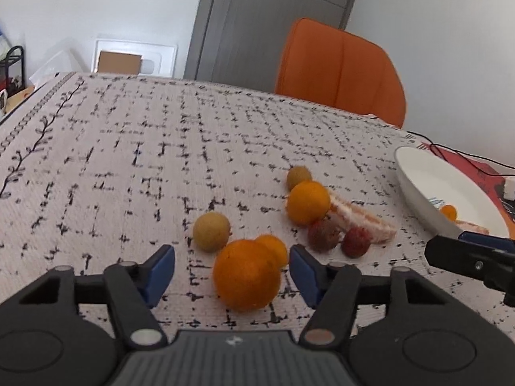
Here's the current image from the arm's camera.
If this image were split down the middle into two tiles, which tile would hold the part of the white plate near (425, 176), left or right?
right

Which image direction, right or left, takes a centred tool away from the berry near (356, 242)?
left

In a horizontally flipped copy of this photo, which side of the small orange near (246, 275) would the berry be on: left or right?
left

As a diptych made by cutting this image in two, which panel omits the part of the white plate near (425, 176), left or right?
left

